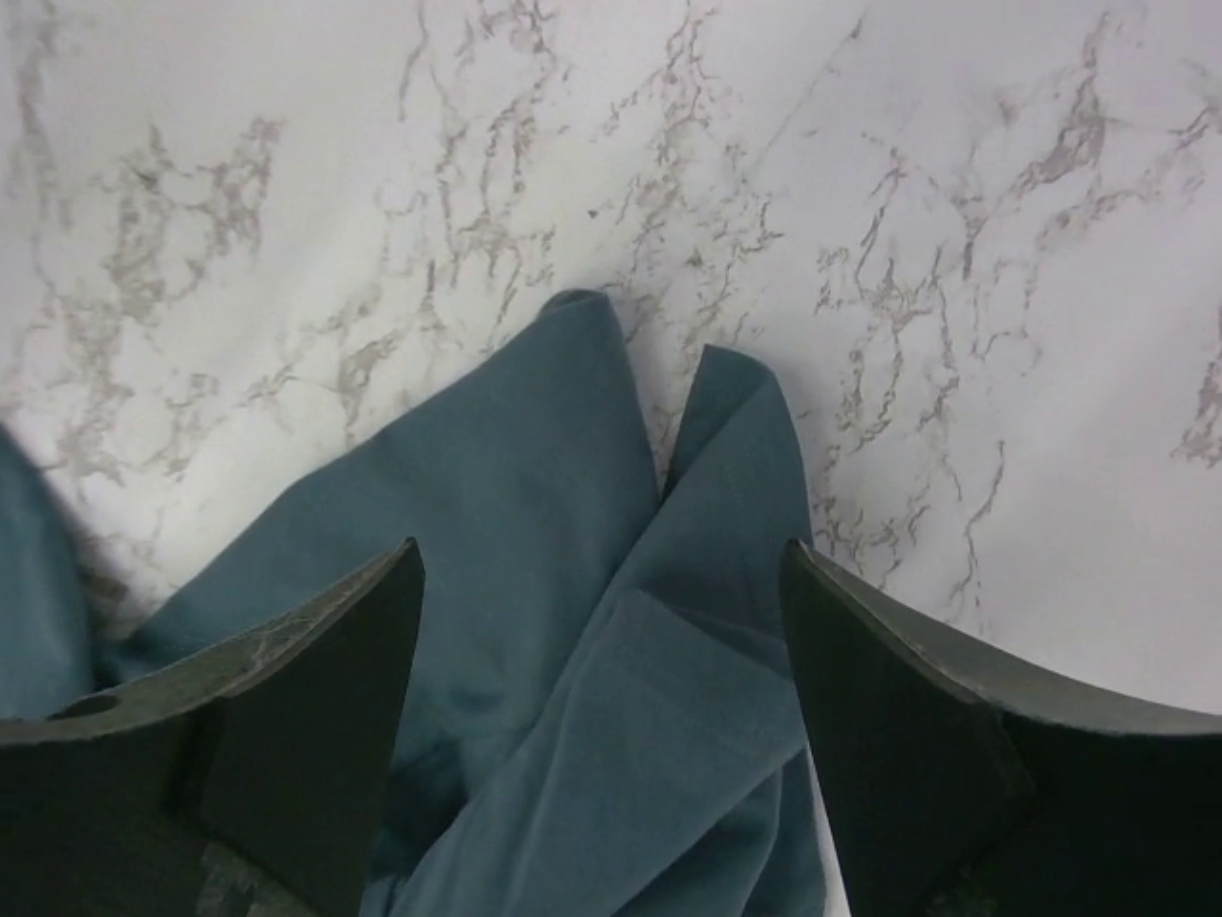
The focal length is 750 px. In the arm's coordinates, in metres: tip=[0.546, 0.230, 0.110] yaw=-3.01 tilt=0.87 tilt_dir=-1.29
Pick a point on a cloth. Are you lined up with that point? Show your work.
Cloth: at (600, 759)
Where the gripper would land if lowered straight down: (641, 530)
Error right in the image ≈ -0.006 m
Error up in the image ≈ -0.056 m
Image right, in the arm's axes = (cos(yaw), sin(yaw)) = (cos(-3.01), sin(-3.01)) = (-0.991, -0.131)
Image up, in the arm's axes = (-sin(yaw), cos(yaw)) = (0.131, -0.991)
Move = error right × image right + error up × image up = -0.006 × (-0.991, -0.131) + (-0.056) × (0.131, -0.991) = (-0.001, 0.056) m
Goal = tip + move = (0.546, 0.230) + (-0.001, 0.056) = (0.545, 0.286) m
Length of the move = √((-0.001)² + 0.056²) = 0.056 m
Lined up (within 0.02 m)? 0.056 ≥ 0.02, so no
